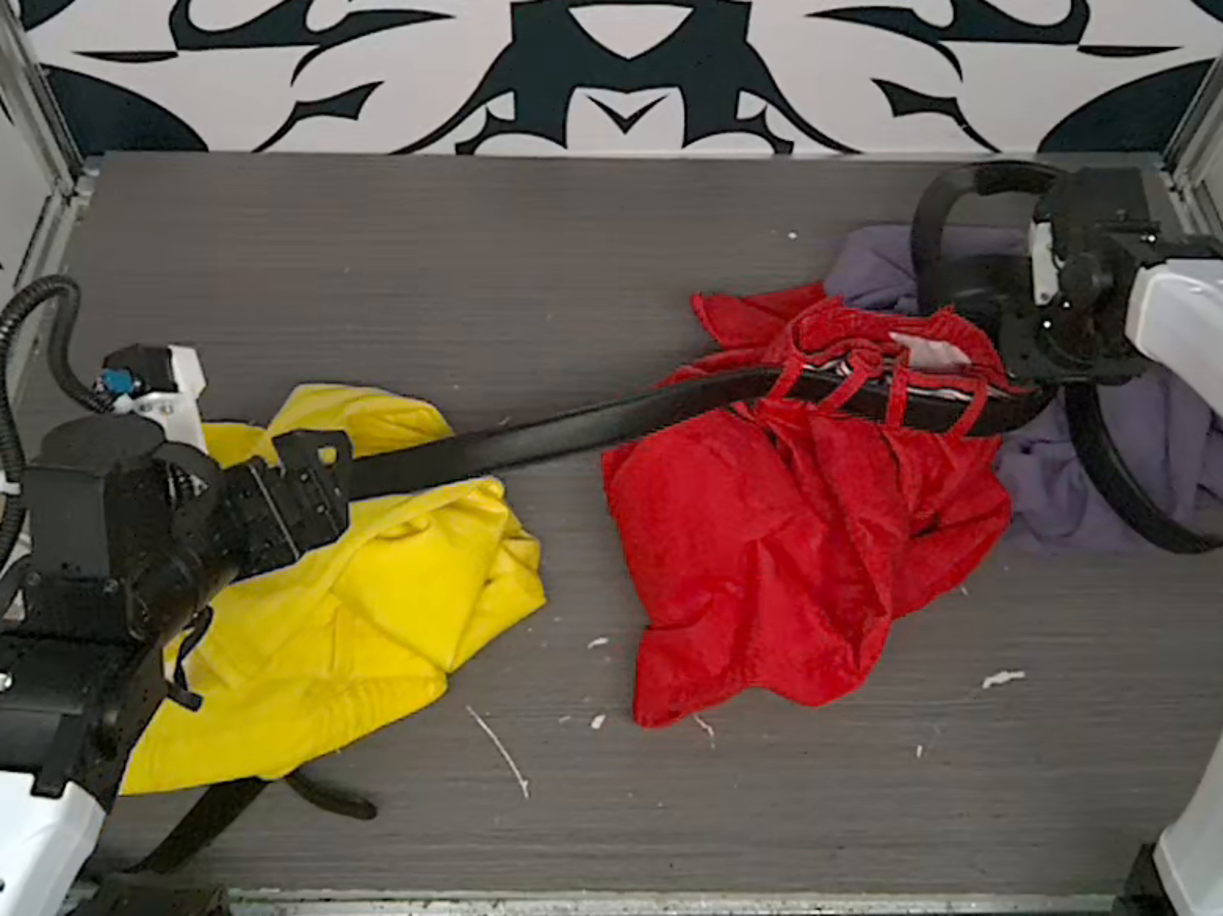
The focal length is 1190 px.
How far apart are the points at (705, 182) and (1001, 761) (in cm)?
62.6
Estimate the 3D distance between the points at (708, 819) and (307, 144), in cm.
77.1
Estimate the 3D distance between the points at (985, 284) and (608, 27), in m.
0.438
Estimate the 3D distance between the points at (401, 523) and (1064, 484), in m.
0.525
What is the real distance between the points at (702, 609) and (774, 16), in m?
0.580
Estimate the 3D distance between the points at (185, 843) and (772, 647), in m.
0.423
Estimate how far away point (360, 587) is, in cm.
83.3
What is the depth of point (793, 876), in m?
0.806
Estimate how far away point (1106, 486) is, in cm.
94.5
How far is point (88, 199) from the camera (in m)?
1.207
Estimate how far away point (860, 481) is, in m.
0.867
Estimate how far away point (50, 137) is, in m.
1.206
